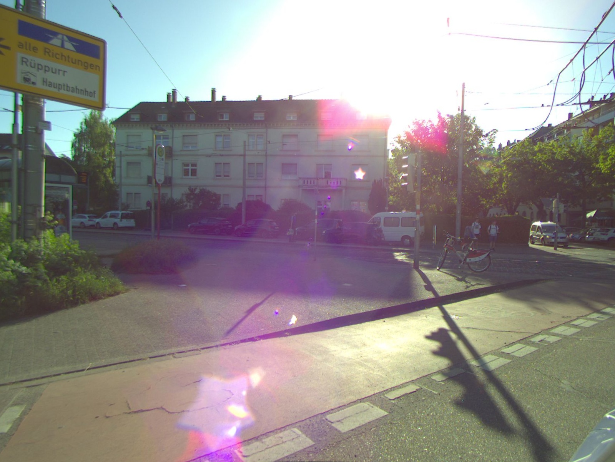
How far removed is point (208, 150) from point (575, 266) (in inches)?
1727

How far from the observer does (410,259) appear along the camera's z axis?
46.9 ft

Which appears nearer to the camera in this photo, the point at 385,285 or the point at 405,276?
the point at 385,285

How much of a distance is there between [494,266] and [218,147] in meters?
42.2

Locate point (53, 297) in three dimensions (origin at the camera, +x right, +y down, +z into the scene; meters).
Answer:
(-3.91, 0.99, 5.93)

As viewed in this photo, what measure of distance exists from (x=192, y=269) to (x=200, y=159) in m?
42.5

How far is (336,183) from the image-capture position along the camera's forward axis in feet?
149

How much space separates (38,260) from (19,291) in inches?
23.3

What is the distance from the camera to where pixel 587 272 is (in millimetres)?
11745

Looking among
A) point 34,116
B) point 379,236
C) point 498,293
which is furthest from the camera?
point 379,236

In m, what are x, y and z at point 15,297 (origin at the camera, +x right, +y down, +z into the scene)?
(-4.34, 0.95, 5.73)

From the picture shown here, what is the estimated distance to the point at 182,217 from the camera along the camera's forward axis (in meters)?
38.0

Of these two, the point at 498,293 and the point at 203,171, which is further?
the point at 203,171

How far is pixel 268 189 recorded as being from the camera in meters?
48.2

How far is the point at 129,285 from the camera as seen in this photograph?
7410 millimetres

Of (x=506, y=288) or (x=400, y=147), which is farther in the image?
(x=400, y=147)

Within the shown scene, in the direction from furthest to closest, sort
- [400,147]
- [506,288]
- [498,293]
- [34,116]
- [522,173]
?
[522,173]
[400,147]
[506,288]
[498,293]
[34,116]

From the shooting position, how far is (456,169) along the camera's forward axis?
29.0 meters

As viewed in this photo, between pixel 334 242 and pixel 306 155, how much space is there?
91.4 ft

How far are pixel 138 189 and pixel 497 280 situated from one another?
164 feet

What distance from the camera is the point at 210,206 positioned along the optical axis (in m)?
39.0

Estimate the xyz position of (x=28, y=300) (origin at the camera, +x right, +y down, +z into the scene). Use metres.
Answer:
(-4.16, 1.00, 5.75)

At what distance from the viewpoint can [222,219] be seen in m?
32.1
